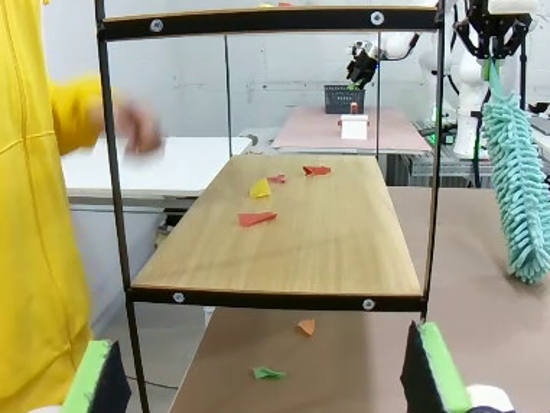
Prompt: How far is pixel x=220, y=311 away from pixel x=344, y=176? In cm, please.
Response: about 22.1 cm

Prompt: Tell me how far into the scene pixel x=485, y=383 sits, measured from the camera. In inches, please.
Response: about 19.0 in

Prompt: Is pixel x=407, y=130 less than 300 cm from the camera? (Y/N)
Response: Y

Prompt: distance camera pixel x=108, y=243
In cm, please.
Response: about 216.9 cm

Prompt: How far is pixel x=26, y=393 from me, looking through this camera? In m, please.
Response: about 0.527 m

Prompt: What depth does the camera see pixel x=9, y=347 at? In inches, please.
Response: about 19.6 in

